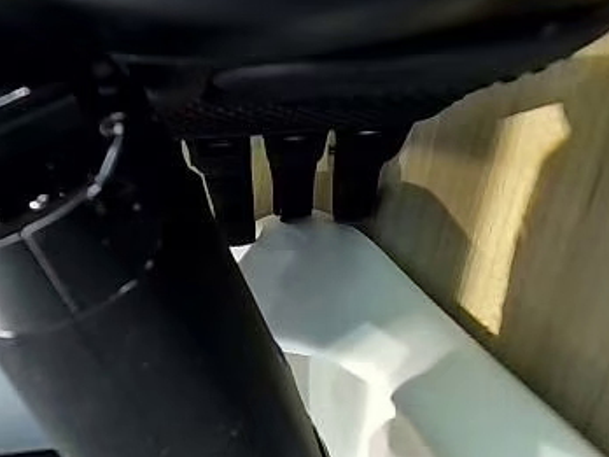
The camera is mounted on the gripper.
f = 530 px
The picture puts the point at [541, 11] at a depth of six centimetres.
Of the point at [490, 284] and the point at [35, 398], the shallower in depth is the point at [35, 398].
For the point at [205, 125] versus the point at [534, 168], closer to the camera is the point at [205, 125].
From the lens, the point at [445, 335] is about fourteen centimetres away.
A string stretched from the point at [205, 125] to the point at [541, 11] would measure four centimetres.
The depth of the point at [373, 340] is thirteen centimetres.
